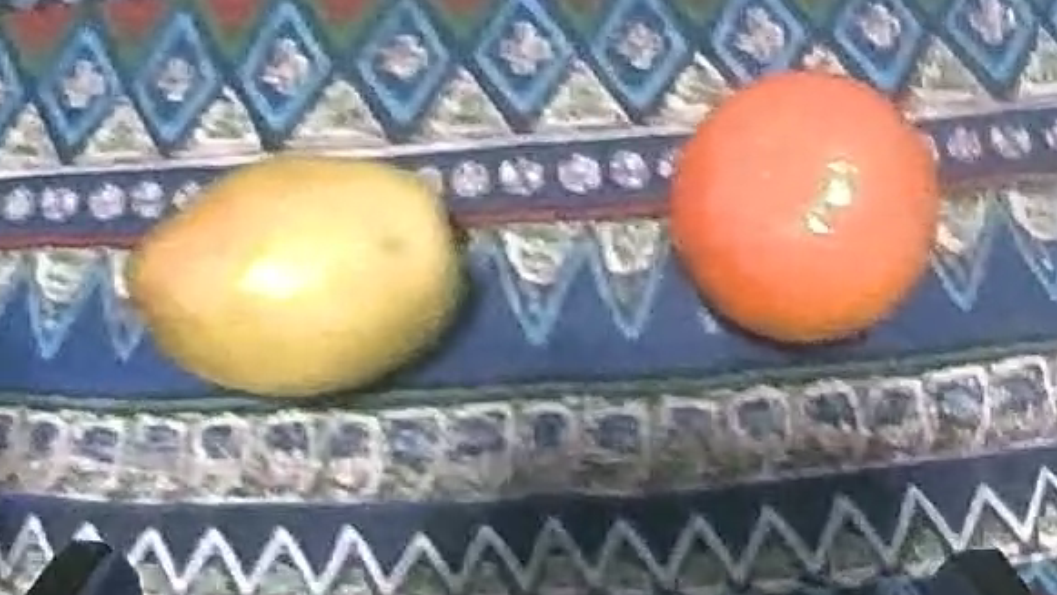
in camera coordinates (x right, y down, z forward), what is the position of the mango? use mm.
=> -53, 2, 252
